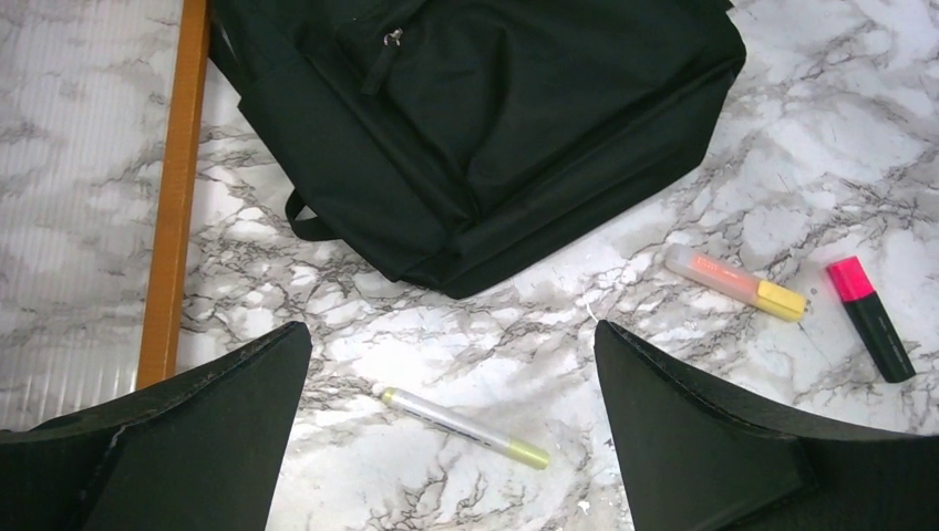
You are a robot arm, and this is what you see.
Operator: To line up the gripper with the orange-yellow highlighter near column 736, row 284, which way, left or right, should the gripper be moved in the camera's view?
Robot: Right
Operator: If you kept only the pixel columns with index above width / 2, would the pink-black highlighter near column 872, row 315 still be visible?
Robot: Yes
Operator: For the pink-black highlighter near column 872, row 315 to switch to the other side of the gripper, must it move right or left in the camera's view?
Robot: Left
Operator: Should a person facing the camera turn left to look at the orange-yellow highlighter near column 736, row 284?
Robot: Yes
